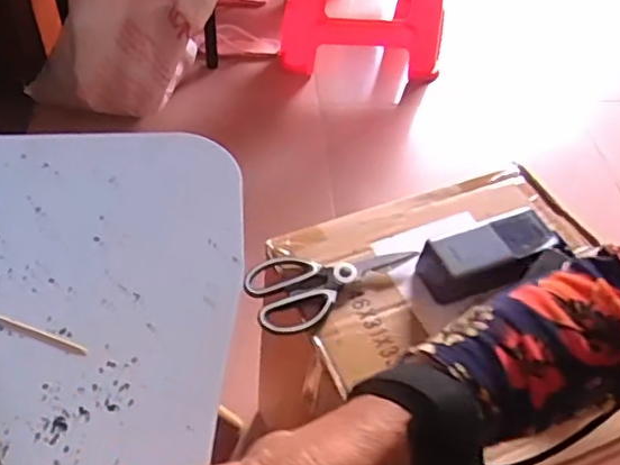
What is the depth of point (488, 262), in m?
0.629
